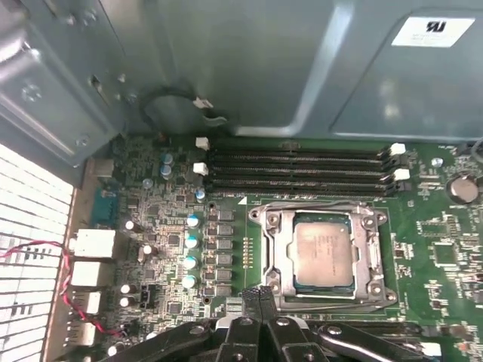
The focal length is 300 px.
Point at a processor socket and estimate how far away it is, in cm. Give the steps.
Pixel: (322, 265)
Opposite edges: (262, 257), (379, 256)
Size in the image = sqrt((379 - 262)**2 + (257 - 256)**2) = 117 px
True size ~ 8.3 cm
Depth = focal length * true size / size in the image = 300 * 8.3 / 117 = 21.3 cm
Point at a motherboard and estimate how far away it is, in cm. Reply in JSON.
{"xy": [222, 216], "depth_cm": 21.4}
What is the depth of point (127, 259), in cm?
21.0
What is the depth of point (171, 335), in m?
0.101
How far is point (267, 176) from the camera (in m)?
0.230
